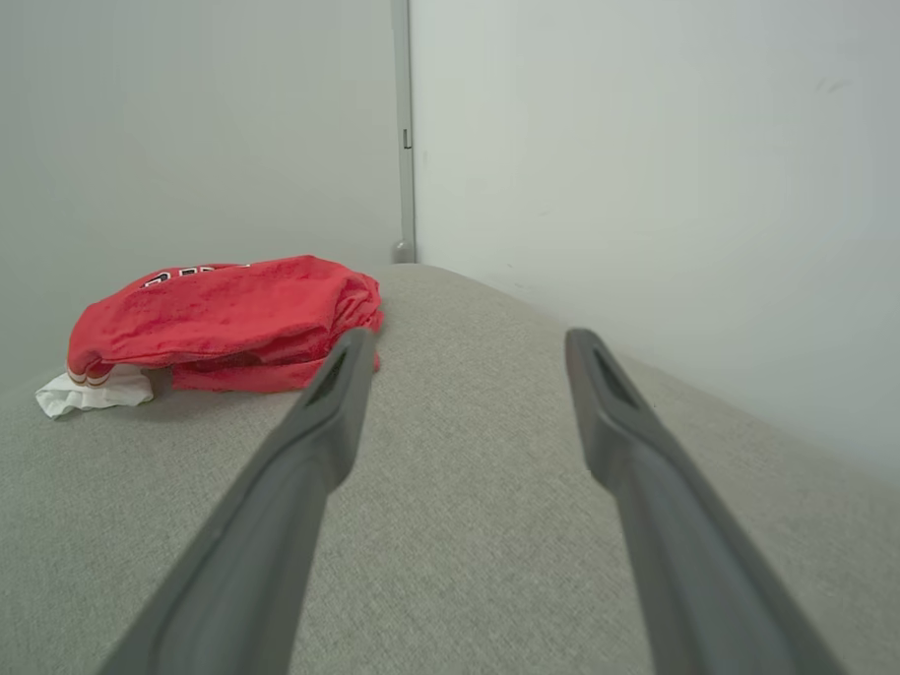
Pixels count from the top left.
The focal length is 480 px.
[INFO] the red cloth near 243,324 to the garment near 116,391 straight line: 112 mm
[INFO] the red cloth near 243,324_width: 105 mm
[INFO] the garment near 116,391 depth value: 360 mm
